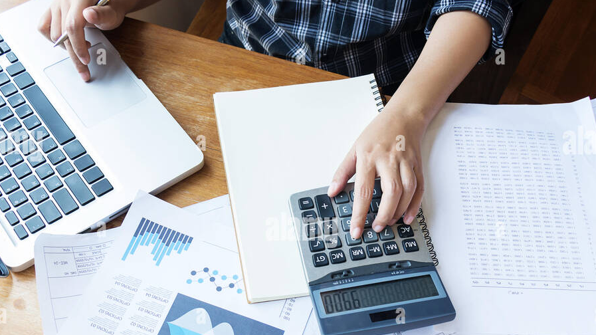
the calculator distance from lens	68.3cm
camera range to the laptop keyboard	74.2cm
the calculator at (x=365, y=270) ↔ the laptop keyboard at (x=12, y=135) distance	44.9cm
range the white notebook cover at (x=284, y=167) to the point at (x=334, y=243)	11.9cm
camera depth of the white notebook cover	74.5cm
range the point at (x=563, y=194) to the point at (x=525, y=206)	5.4cm
